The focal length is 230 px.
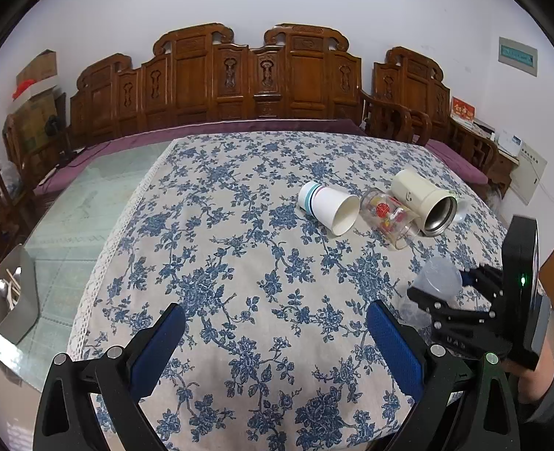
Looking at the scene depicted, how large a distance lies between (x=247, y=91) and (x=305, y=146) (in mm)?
840

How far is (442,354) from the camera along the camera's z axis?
0.06m

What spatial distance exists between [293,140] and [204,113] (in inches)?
33.80

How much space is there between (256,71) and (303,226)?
3.985 feet

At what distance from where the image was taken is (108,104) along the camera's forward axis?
1076mm

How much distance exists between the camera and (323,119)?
4.235ft

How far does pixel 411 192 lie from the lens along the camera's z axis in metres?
0.37

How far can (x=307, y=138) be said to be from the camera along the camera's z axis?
0.69 meters

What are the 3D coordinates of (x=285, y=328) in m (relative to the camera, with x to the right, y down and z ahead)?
(0.010, 0.116, 0.236)

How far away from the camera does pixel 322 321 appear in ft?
0.80

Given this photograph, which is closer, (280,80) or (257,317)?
(257,317)

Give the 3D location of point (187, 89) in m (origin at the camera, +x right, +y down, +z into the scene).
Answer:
(-0.549, -0.847, 1.137)

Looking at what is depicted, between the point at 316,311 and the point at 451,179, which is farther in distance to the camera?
the point at 451,179

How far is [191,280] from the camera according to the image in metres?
0.28

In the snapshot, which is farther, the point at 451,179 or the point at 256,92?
the point at 256,92

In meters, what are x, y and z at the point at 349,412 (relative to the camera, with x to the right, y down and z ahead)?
(0.075, 0.188, 0.161)

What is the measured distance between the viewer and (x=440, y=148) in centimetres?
111.4

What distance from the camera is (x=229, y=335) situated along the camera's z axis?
0.23m

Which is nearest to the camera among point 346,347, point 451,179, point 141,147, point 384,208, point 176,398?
point 176,398

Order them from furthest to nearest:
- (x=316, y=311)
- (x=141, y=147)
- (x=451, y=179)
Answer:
(x=141, y=147) → (x=451, y=179) → (x=316, y=311)

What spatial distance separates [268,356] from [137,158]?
2.240 feet

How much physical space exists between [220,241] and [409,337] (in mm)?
299

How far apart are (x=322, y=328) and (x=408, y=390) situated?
18.9 cm
